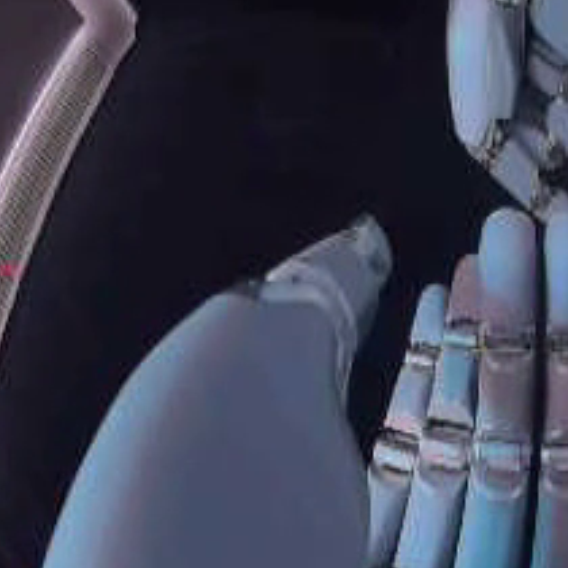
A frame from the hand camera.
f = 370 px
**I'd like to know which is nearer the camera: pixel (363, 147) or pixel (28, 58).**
pixel (363, 147)

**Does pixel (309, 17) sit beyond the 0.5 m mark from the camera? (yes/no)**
yes

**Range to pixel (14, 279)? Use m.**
~1.022 m

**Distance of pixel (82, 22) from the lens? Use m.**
~1.176 m

